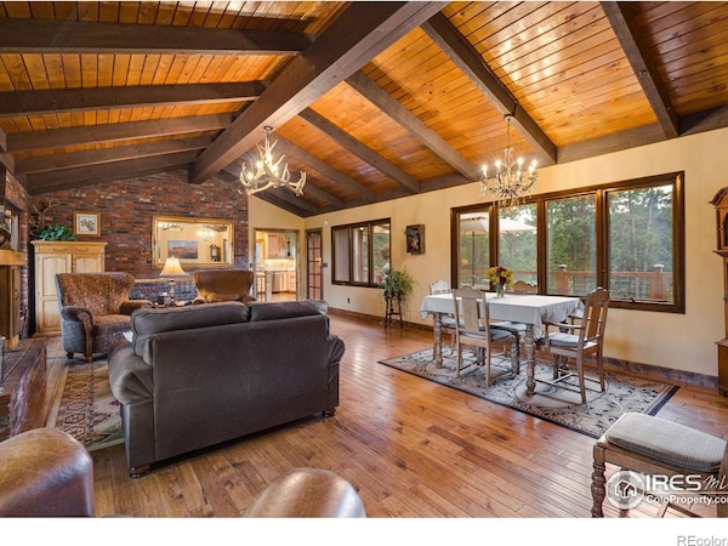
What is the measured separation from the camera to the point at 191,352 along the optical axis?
2157 millimetres

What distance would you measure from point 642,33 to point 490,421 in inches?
130

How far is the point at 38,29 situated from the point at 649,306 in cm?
576

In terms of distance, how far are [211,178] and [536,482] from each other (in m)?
7.96

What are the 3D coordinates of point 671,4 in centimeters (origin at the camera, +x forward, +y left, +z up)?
(262, -223, 195)

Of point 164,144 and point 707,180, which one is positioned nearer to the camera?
point 707,180

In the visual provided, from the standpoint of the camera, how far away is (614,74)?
3.33 meters

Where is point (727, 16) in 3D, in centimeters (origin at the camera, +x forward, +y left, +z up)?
(262, -264, 186)

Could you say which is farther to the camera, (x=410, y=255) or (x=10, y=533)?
(x=410, y=255)

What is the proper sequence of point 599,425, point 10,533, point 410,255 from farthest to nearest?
1. point 410,255
2. point 599,425
3. point 10,533

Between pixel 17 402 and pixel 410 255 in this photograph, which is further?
pixel 410 255

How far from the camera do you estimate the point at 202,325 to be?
7.33 feet

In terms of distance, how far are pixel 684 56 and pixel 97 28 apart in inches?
180

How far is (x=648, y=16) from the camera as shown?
108 inches

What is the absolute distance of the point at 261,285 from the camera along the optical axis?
10990mm

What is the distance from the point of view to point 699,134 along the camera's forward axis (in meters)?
3.50

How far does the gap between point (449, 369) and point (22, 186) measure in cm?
652

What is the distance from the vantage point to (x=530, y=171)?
11.4 feet

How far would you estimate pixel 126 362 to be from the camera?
2.08m

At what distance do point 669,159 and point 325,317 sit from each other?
12.6 ft

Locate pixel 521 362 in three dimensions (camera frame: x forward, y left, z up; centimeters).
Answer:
(427, -186, -105)

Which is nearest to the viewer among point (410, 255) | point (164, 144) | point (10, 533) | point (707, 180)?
point (10, 533)

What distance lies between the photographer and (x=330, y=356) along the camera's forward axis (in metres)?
2.74
